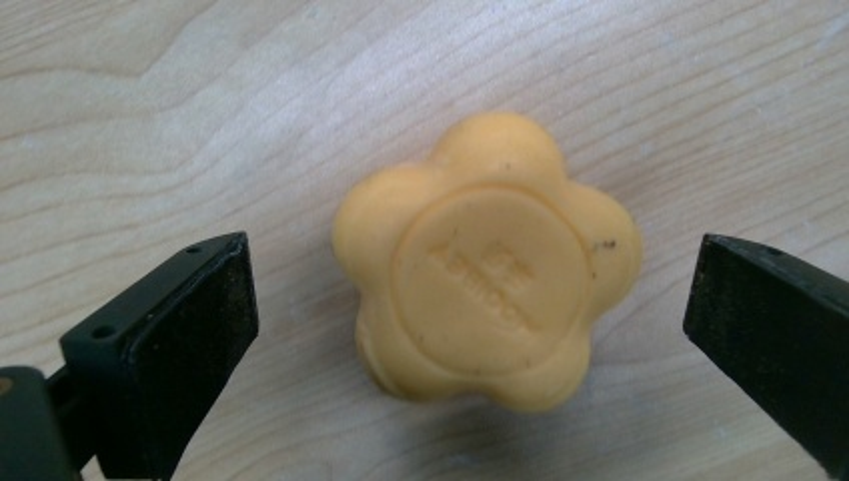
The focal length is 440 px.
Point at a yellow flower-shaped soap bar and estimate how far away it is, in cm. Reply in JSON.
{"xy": [491, 251], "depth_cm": 8.2}
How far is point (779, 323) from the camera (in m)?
0.069
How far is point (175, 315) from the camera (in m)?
0.064
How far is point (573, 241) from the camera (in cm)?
8.3
